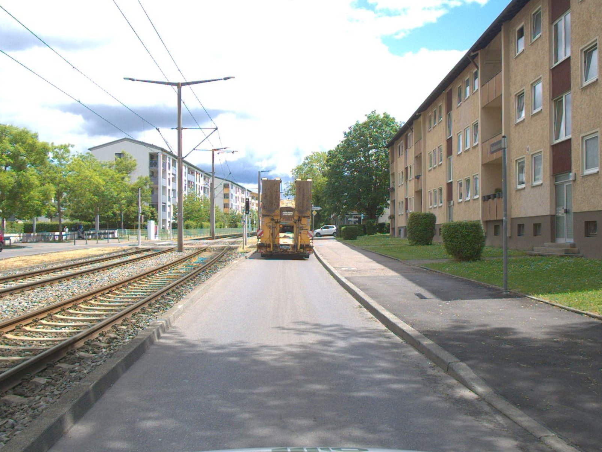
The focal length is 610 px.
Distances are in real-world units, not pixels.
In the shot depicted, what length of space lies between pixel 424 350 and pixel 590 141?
50.7 ft

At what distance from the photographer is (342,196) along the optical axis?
241 feet

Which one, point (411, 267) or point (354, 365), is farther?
point (411, 267)

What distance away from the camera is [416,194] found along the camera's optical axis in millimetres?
51150

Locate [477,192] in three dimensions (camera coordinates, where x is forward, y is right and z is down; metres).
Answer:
(33.84, 9.78, -1.77)

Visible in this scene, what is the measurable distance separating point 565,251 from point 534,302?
37.0 feet

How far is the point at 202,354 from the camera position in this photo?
272 inches

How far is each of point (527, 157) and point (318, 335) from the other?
20.0 meters

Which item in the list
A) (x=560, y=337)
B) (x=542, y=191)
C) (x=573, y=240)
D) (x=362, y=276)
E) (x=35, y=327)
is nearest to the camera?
(x=560, y=337)

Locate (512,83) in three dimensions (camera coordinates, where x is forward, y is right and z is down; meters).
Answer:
(27.39, 9.47, -6.10)

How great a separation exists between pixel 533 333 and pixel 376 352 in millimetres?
2074

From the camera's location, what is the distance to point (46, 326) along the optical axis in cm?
981

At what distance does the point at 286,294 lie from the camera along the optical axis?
43.7 ft

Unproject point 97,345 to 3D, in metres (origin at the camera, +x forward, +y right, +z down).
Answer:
(8.08, -2.72, 1.52)

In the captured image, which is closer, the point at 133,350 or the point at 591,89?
the point at 133,350

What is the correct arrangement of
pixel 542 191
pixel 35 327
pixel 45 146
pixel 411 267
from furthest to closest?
pixel 45 146 > pixel 542 191 > pixel 411 267 > pixel 35 327

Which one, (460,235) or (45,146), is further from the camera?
(45,146)

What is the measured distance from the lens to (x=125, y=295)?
1417 centimetres

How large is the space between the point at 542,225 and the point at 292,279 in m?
12.0

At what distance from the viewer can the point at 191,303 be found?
36.0 ft

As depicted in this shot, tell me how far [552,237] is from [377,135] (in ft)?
150

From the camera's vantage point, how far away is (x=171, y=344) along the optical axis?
7534 mm

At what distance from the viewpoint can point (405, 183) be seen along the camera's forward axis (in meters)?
57.9
